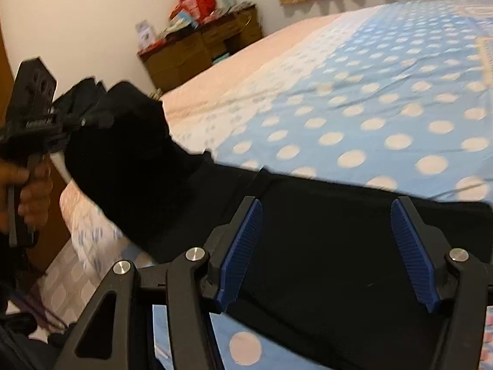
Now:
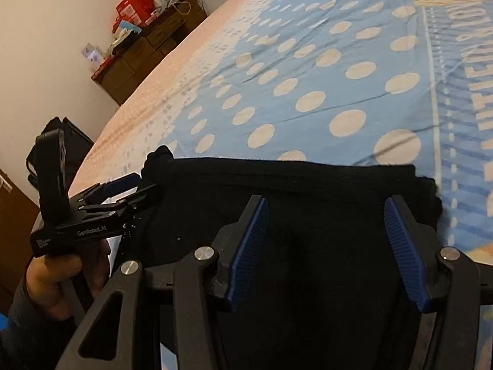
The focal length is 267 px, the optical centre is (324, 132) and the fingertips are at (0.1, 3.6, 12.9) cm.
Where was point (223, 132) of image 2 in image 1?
[309, 146]
